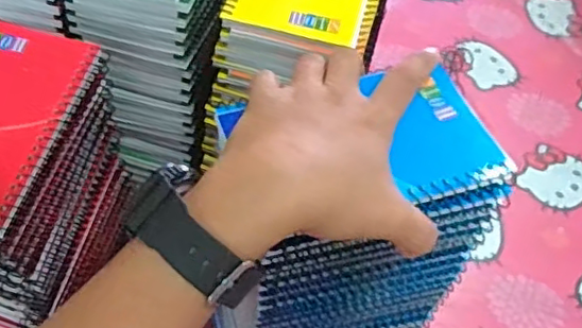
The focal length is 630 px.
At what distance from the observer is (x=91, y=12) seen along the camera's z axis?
0.44m

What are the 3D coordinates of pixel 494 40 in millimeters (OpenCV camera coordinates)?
(251, -155, 881)

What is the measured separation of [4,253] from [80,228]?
108 mm

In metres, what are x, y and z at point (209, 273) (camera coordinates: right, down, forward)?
(-0.035, 0.046, 0.261)

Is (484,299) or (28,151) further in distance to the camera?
(484,299)

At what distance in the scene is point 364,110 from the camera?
1.088 feet

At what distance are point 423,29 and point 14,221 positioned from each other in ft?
2.22

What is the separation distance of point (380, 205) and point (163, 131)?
25.2 centimetres

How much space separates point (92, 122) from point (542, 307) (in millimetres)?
467

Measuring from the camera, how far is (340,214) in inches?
11.41

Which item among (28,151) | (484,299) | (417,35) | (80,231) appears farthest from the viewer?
(417,35)

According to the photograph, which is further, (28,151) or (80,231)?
(80,231)

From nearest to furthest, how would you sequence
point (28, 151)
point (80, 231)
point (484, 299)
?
point (28, 151)
point (80, 231)
point (484, 299)

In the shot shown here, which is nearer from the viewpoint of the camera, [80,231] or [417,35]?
[80,231]

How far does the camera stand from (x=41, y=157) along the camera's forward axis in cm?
32.2

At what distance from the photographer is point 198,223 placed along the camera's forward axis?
0.862 feet

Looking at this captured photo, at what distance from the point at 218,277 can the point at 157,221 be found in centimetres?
3.6

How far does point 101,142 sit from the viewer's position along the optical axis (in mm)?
416

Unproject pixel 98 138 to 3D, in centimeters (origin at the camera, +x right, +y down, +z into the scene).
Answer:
(-13.1, -1.7, 40.9)

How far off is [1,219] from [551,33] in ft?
2.62

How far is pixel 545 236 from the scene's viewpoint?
27.33 inches

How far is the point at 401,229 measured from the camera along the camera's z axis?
30.9 cm

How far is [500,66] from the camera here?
84.9 centimetres
